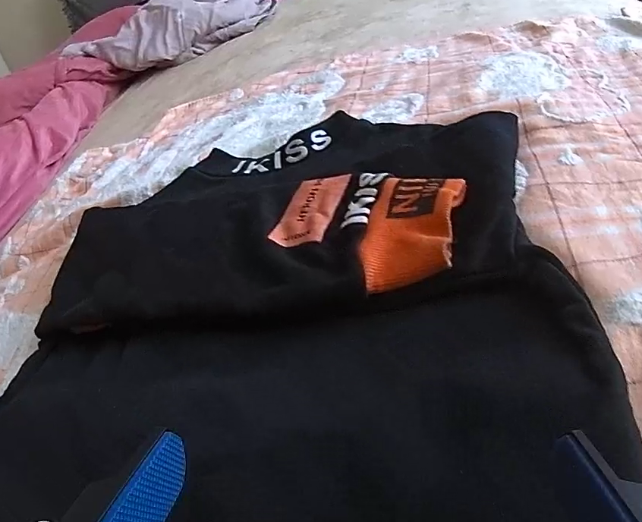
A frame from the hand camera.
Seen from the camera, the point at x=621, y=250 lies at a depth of 0.216 meters.
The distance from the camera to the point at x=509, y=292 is 0.217 meters.
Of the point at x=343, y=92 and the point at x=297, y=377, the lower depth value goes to the point at x=297, y=377.
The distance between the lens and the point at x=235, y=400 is 0.221 meters.
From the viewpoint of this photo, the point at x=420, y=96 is 0.437 meters away.
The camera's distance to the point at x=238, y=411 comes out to 0.213 meters.
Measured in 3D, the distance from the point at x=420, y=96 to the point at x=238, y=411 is 0.352 meters.
